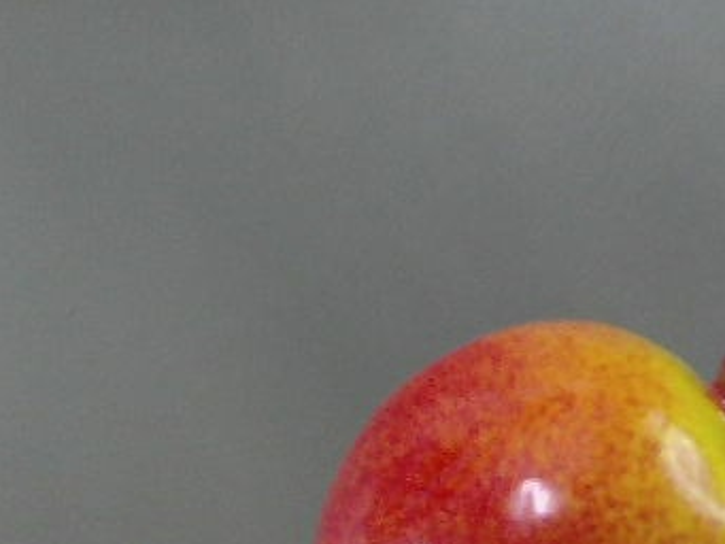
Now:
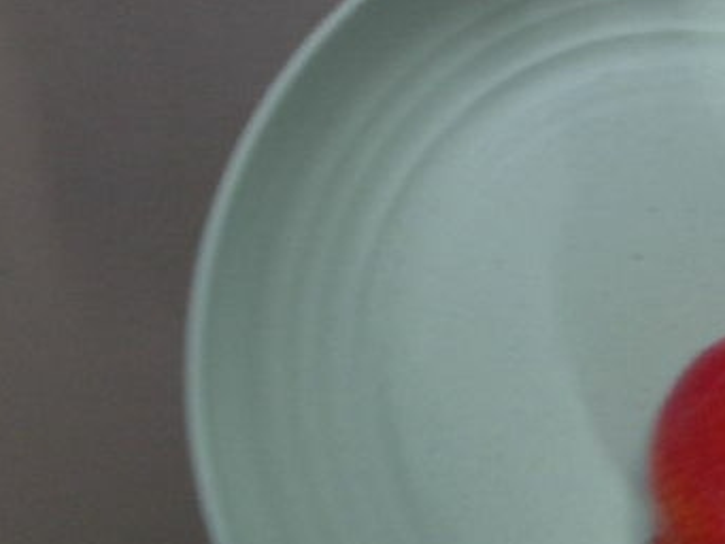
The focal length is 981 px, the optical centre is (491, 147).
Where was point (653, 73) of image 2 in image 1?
out of view
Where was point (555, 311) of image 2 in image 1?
out of view
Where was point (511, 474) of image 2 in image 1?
out of view
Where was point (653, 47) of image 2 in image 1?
out of view
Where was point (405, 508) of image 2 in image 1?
out of view
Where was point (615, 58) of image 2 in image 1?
out of view
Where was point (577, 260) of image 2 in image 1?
out of view
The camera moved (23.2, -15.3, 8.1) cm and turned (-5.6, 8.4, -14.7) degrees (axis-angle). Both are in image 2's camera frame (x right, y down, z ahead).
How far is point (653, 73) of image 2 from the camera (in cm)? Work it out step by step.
Match in image 1: out of view, so can't triangulate
Depth by eye ≈ 24.0 cm
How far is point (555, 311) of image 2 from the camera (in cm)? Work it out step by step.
Match in image 1: out of view, so can't triangulate
Depth by eye ≈ 23.4 cm
